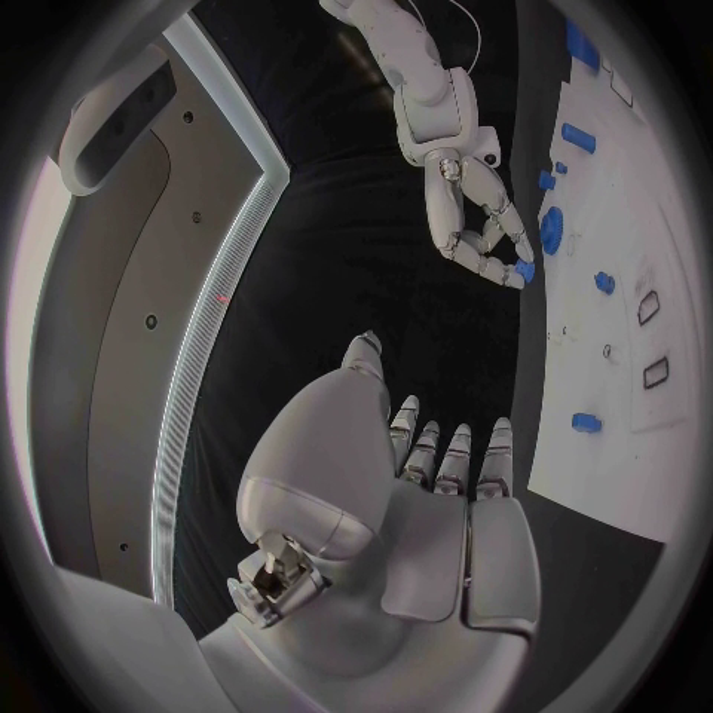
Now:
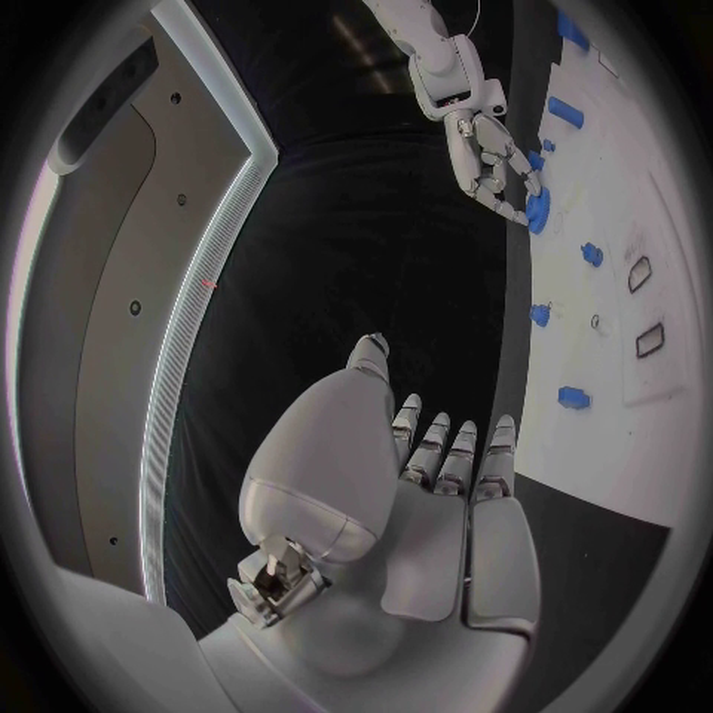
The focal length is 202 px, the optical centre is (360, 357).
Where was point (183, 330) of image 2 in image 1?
[198, 345]
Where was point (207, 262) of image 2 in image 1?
[222, 278]
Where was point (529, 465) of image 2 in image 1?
[543, 485]
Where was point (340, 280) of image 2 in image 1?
[355, 297]
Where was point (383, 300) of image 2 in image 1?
[398, 318]
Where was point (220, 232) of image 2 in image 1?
[234, 249]
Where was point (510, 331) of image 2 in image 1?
[525, 351]
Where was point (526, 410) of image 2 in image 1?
[541, 435]
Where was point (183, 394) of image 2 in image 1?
[198, 406]
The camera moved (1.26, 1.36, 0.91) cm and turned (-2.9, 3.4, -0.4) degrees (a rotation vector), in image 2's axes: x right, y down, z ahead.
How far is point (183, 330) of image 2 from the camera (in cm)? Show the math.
In image 1: (198, 345)
Lens distortion: too large to triangulate
Estimated depth ≈ 100.2 cm
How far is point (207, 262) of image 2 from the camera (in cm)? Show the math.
In image 1: (222, 278)
Lens distortion: too large to triangulate
Estimated depth ≈ 104.7 cm
